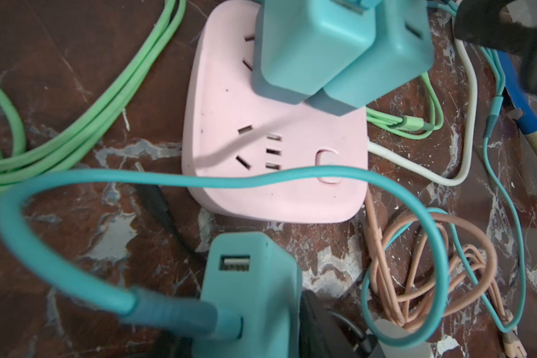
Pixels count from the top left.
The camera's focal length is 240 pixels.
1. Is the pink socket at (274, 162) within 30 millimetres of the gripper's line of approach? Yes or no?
no
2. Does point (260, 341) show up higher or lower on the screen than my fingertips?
lower
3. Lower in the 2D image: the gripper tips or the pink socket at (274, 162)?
the gripper tips
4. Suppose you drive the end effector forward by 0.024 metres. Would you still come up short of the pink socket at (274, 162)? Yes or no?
yes
